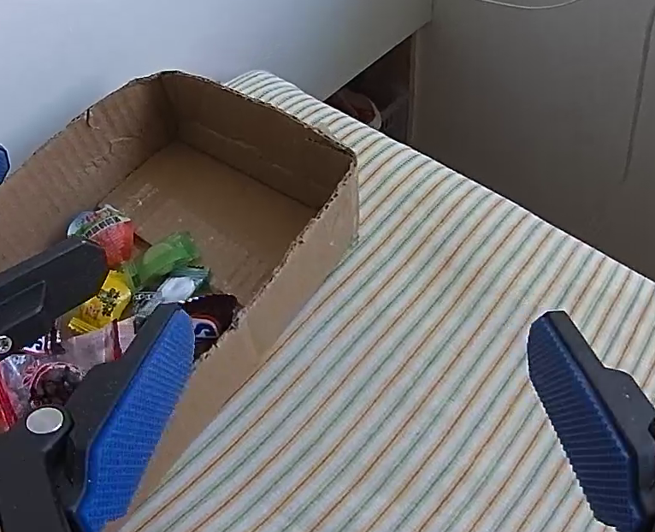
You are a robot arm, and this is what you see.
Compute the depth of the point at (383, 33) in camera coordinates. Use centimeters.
57.9 cm.

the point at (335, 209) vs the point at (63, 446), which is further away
The point at (335, 209).

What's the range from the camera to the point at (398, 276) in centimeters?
28.6 cm.

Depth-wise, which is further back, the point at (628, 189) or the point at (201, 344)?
The point at (628, 189).

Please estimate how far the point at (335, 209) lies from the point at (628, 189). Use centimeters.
50.5 cm.

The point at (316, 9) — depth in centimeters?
47.0 cm.

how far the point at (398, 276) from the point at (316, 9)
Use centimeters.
31.7 cm.

